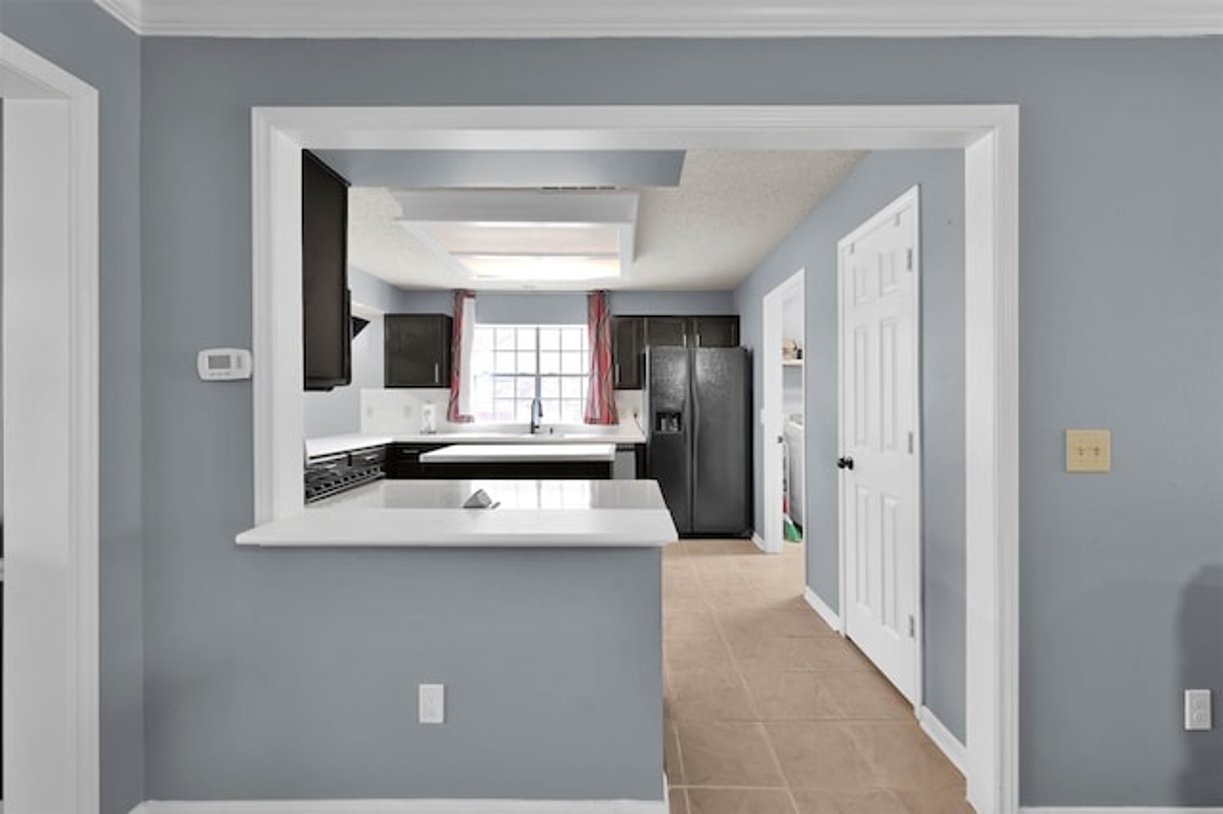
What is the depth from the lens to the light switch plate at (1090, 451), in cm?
202.1
